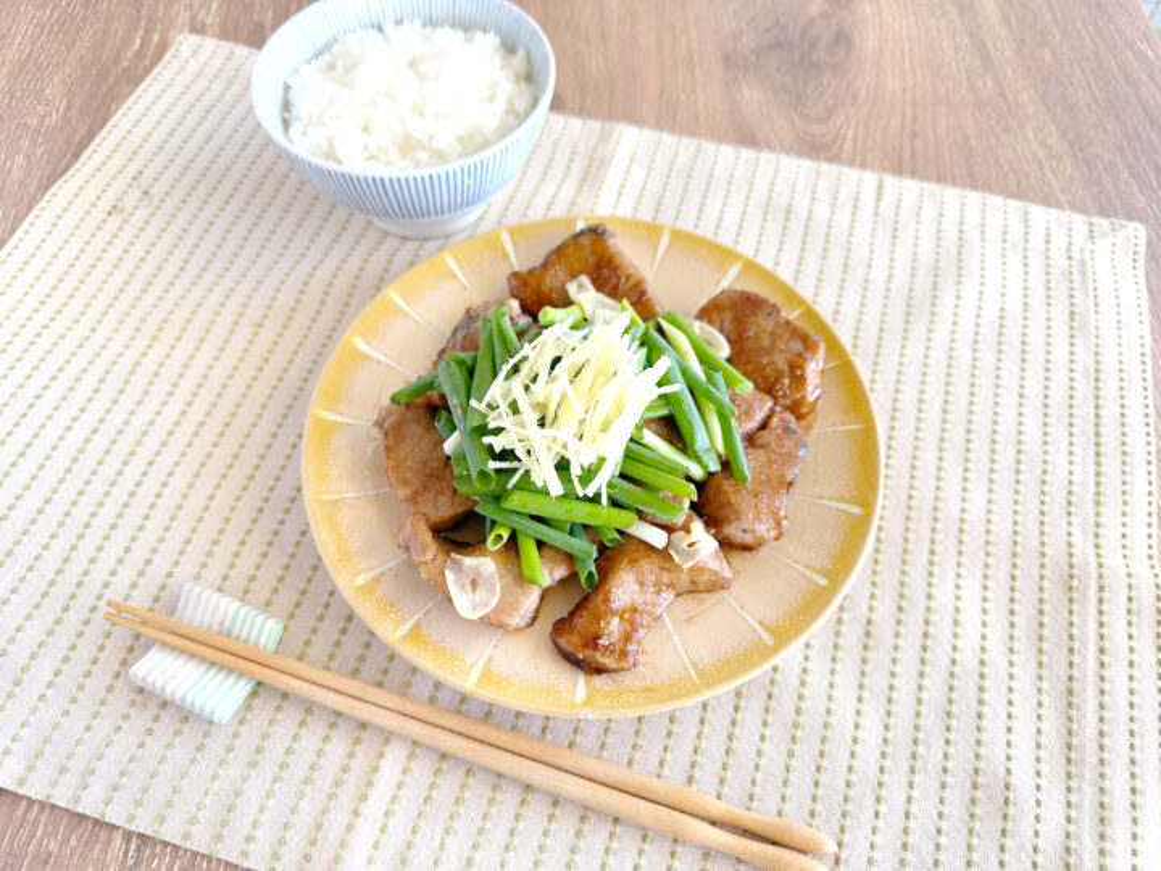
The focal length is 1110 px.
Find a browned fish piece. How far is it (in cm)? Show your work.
Position in the image: (631, 604)
Edges: (561, 654), (719, 549)
Apparent span = √((719 - 561)² + (654 - 549)²) = 190 px
True span ≈ 6.0 cm
Distance = focal length · true span / apparent span = 1110 · 6.0 / 190 = 35.1 cm
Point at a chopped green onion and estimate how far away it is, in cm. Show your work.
Position in the image: (568, 508)
Edges: (502, 499), (634, 520)
Apparent span = √((634 - 502)² + (520 - 499)²) = 134 px
True span ≈ 4.3 cm
Distance = focal length · true span / apparent span = 1110 · 4.3 / 134 = 35.6 cm
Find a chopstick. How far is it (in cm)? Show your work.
Position in the image: (505, 749)
Edges: (105, 613), (821, 852)
Apparent span = √((821 - 105)² + (852 - 613)²) = 755 px
True span ≈ 23.6 cm
Distance = focal length · true span / apparent span = 1110 · 23.6 / 755 = 34.7 cm
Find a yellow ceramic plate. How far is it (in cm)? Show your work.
Position in the image: (526, 654)
Edges: (308, 436), (865, 552)
Apparent span = √((865 - 308)² + (552 - 436)²) = 569 px
True span ≈ 19.0 cm
Distance = focal length · true span / apparent span = 1110 · 19.0 / 569 = 37.1 cm
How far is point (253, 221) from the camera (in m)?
0.492
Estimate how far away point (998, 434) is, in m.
0.425
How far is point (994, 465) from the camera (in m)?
0.417
